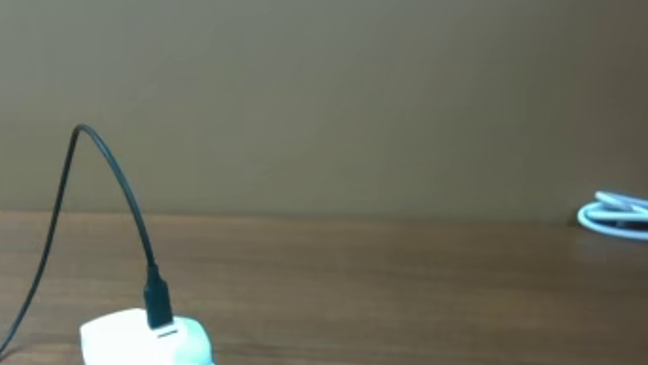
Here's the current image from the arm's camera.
depth check: the surface at (46, 165) vs the surface at (80, 324), which is farther
Return JSON.
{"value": "surface at (46, 165)"}

Let me know the depth of the surface at (477, 309). Measure in metres. Return JSON.
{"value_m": 0.494}

Distance of the surface at (225, 50) from the lens, in metres? Return JSON.
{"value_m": 0.582}

Please tell me whether the surface at (426, 339) or the surface at (444, 21) is farther from the camera. Return JSON.
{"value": "surface at (444, 21)"}

